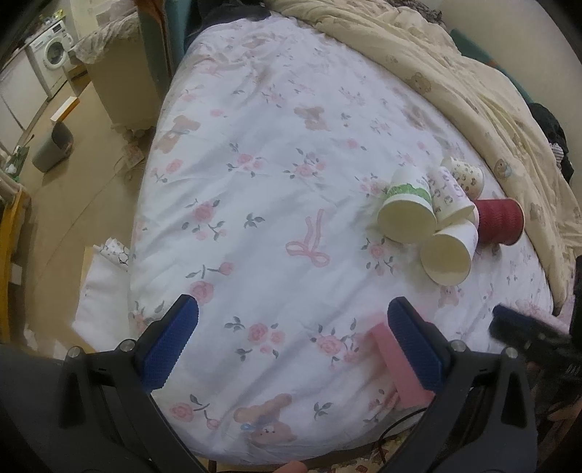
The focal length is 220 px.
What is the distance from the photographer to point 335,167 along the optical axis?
0.279 metres

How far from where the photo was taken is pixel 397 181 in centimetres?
24.1

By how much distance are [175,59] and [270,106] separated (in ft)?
0.890

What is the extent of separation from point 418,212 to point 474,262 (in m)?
0.181

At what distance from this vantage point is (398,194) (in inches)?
8.61

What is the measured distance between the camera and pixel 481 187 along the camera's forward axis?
265 mm

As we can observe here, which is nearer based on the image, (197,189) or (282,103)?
(197,189)

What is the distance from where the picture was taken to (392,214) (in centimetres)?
22.9

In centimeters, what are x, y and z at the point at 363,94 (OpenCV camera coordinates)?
(13.9, -27.5, 36.5)

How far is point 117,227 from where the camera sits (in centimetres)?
65.8

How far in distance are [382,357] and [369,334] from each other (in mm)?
32

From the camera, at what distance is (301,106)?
1.025 ft

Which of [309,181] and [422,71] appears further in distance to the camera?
[422,71]

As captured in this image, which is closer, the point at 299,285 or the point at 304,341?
the point at 304,341

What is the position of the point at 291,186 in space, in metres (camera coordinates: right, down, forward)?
(-0.001, -0.054, 0.253)

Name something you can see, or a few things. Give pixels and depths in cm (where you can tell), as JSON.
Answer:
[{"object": "grey bin", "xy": [53, 144]}, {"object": "floral sheet", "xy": [276, 204], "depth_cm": 24.0}, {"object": "beige quilt", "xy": [473, 84]}, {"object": "washing machine", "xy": [51, 53]}]

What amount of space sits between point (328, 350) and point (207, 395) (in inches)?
4.65

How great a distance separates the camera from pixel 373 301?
0.223m
